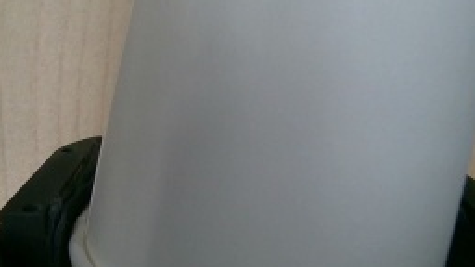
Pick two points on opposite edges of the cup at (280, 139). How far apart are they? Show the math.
Physical size ≈ 5.0 cm
Opposite edges: (113, 107), (465, 175)
Size in pixels = sqrt((465 - 113)^2 + (175 - 107)^2) = 359 px
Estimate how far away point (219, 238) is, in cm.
5.0
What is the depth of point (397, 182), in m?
0.049
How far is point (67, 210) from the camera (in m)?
0.065
